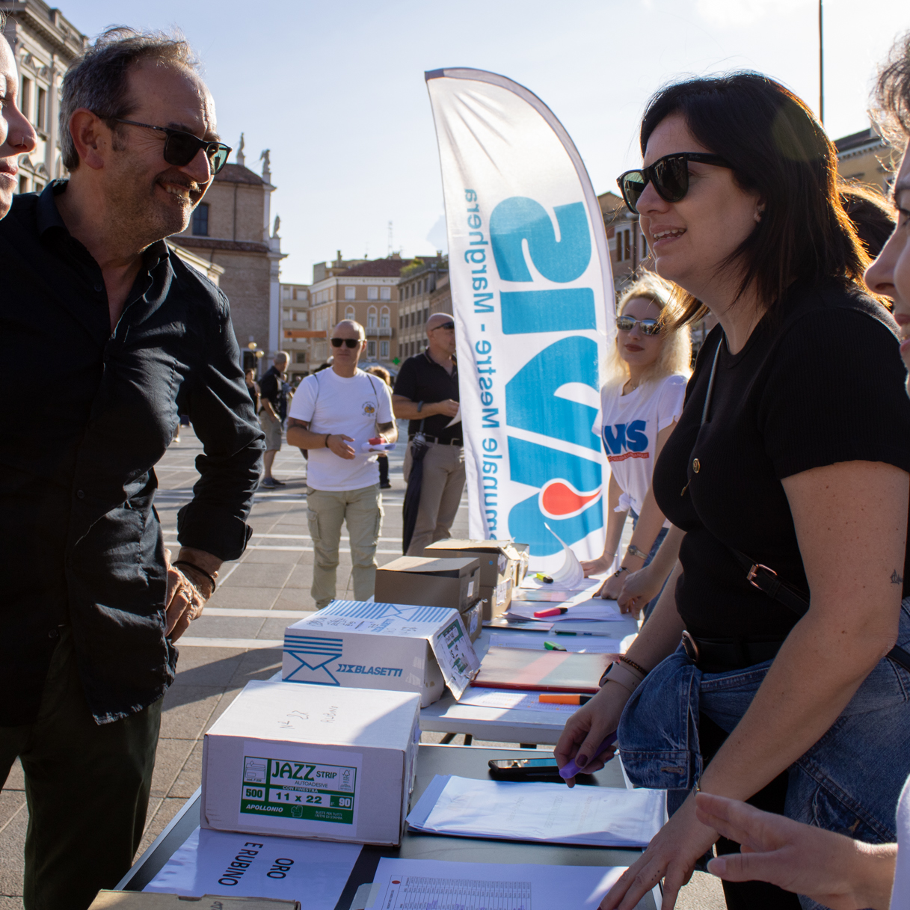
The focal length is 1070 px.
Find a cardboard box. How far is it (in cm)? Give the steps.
Position in the image: (311, 762)
Edge pixels: (203, 769), (416, 756)
Span in pixels = √((416 − 203)² + (769 − 756)²) = 213 px
Real span ≈ 24.5 cm
Depth = focal length × real span ÷ span in pixels = 1070 × 24.5 ÷ 213 = 123.1 cm
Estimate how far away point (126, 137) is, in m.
1.536
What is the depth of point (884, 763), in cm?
106.7
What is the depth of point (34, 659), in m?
1.414
